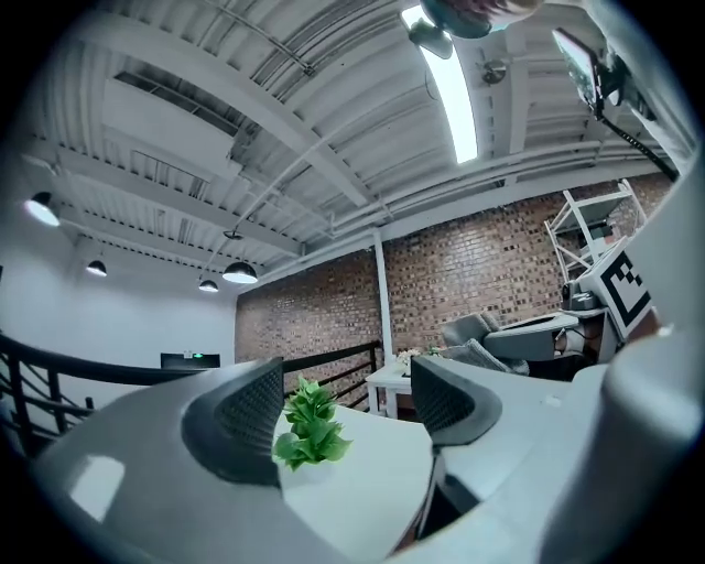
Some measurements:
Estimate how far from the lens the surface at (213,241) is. 2.95 m
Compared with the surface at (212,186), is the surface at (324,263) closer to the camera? Nope
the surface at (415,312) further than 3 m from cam Nope
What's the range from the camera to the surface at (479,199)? 1.71 m
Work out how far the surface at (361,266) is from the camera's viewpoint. 2.55 m
